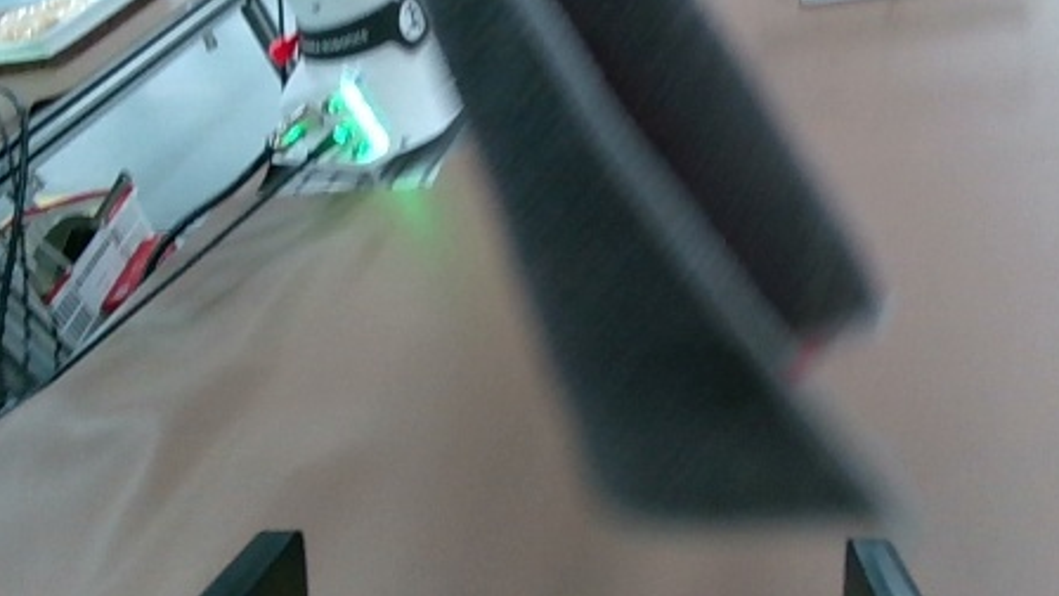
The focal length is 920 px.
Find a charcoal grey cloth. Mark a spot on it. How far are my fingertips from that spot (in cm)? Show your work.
Where the fingertips would meet: pixel (583, 556), depth ~ 16.4 cm
Charcoal grey cloth: pixel (681, 254), depth ~ 22.0 cm
Forward = object depth - fingertip depth = 22.0 - 16.4 = 5.6 cm
Right of the fingertips ~ 2.0 cm
Down from the fingertips ~ -5.2 cm
Straight-line distance = sqrt(forward**2 + right**2 + down**2) = sqrt(5.6**2 + 2.0**2 + (-5.2)**2) = 7.9 cm
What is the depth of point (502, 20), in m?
0.210
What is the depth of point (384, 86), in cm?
90.3
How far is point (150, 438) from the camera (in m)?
0.689
